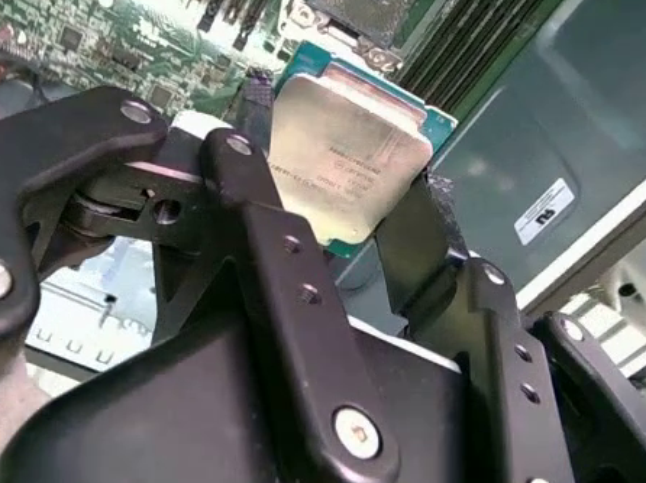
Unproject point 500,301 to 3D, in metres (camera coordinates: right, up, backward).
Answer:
(0.034, -0.011, -0.113)

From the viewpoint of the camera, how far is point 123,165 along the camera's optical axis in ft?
0.311

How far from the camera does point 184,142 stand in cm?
11.0

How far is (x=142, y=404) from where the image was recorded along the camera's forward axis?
0.203ft

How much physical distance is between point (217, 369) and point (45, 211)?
0.121ft

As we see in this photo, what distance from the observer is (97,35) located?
0.308 m

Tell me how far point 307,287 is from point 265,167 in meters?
0.034

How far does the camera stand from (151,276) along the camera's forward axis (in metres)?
0.312

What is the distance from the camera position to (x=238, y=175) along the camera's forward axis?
0.100 meters

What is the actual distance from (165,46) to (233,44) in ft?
0.127

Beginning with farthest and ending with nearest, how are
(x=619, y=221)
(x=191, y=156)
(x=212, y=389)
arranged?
(x=619, y=221), (x=191, y=156), (x=212, y=389)

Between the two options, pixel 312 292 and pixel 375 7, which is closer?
pixel 312 292

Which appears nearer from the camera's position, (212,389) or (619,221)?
(212,389)

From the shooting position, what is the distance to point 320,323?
7.6 centimetres

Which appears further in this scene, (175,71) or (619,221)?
(175,71)

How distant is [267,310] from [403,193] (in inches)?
3.32

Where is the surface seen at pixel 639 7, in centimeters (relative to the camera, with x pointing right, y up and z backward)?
(13.9, 10.3, -25.2)

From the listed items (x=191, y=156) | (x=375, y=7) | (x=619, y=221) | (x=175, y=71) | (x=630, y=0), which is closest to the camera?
(x=191, y=156)

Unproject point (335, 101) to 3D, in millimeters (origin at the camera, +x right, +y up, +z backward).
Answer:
(3, 33, -134)

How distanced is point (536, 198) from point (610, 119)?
0.044m

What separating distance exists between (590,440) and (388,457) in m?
0.055

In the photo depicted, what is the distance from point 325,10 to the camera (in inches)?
11.73

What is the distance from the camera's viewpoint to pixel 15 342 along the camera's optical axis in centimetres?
6.2
